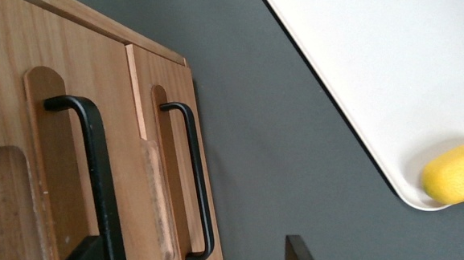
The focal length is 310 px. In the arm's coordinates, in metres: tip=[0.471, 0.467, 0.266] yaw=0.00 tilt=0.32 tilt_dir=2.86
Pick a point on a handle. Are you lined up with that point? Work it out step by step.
Handle: pixel (193, 257)
Spot straight below the gripper: (268, 164)
Error right in the image: about -0.060 m
Error up in the image: about -0.081 m
Image right, in the arm's axes = (cos(yaw), sin(yaw)) = (cos(0.00), sin(0.00)) = (1.000, 0.000)
Image up, in the arm's axes = (-sin(yaw), cos(yaw)) = (0.000, 1.000)
Move = error right * image right + error up * image up = -0.060 * (1.000, 0.000) + (-0.081) * (0.000, 1.000) = (-0.060, -0.081) m
Goal = tip + move = (0.471, 0.467) + (-0.060, -0.081) = (0.411, 0.386) m
Distance to move = sqrt((-0.060)^2 + (-0.081)^2) = 0.101 m
Lined up (within 0.02 m)? 0.101 >= 0.02, so no
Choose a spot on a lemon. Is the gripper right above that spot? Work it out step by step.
Lemon: pixel (443, 172)
Spot straight below the gripper: (268, 164)
Error right in the image: about 0.190 m
Error up in the image: about 0.002 m
Image right, in the arm's axes = (cos(yaw), sin(yaw)) = (cos(0.00), sin(0.00)) = (1.000, 0.000)
Image up, in the arm's axes = (-sin(yaw), cos(yaw)) = (0.000, 1.000)
Move = error right * image right + error up * image up = 0.190 * (1.000, 0.000) + 0.002 * (0.000, 1.000) = (0.190, 0.002) m
Goal = tip + move = (0.471, 0.467) + (0.190, 0.002) = (0.661, 0.469) m
Distance to move = sqrt(0.190^2 + 0.002^2) = 0.190 m
Lined up (within 0.02 m)? 0.190 >= 0.02, so no
